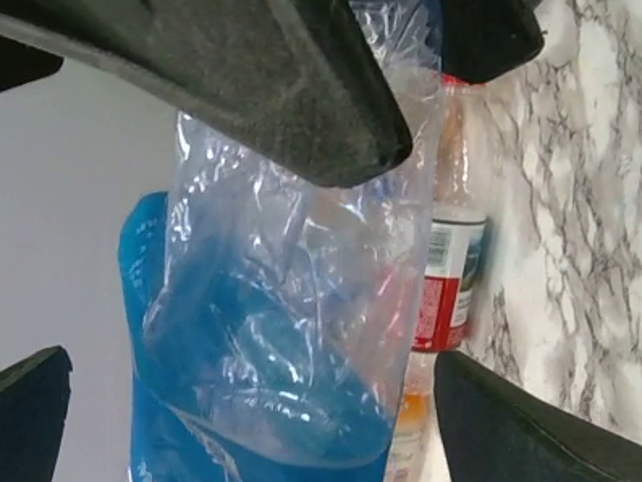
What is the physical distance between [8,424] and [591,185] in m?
0.324

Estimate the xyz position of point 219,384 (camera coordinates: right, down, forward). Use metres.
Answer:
(-0.018, 0.026, 0.111)

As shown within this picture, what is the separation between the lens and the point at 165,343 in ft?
0.372

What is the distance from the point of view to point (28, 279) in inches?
25.56

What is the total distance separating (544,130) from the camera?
1.279 feet

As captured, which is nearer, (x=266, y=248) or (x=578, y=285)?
(x=266, y=248)

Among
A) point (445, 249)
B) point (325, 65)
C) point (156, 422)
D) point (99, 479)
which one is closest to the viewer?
point (325, 65)

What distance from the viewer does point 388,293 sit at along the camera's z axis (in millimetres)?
103

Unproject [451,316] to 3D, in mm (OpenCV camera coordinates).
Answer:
(87, 51, 425)

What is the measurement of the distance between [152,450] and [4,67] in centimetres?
12.8

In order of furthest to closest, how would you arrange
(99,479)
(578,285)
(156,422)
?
(99,479) > (578,285) > (156,422)

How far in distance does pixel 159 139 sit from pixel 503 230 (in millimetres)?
429

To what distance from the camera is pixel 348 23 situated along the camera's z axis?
6.8cm

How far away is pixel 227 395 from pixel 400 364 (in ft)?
0.101

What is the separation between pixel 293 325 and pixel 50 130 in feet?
2.123

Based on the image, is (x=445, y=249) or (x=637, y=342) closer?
(x=637, y=342)

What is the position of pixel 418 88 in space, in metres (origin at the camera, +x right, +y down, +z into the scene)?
(0.015, -0.024, 0.101)

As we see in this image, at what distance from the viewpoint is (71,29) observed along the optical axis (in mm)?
90

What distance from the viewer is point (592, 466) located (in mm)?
80

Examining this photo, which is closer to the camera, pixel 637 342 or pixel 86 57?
pixel 86 57

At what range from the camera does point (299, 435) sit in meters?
0.104

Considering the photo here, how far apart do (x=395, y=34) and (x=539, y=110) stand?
326 millimetres

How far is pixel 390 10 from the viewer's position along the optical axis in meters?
0.094
